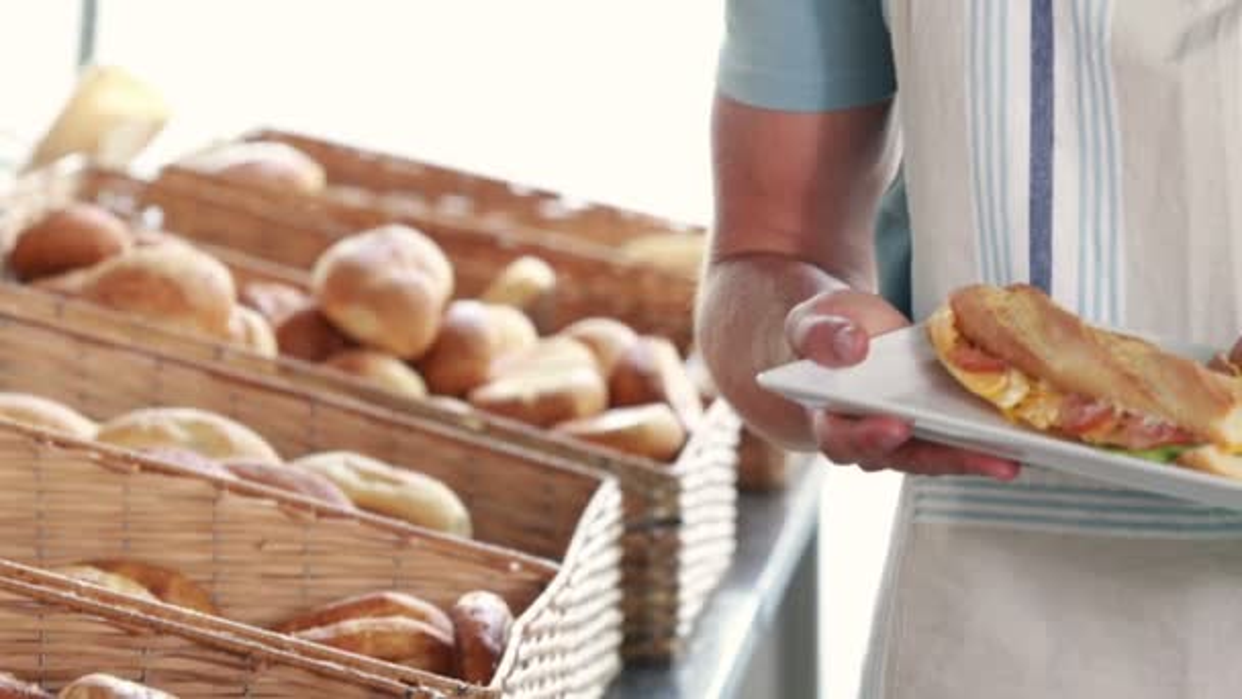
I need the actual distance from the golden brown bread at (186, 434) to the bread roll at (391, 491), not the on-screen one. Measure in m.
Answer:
0.14
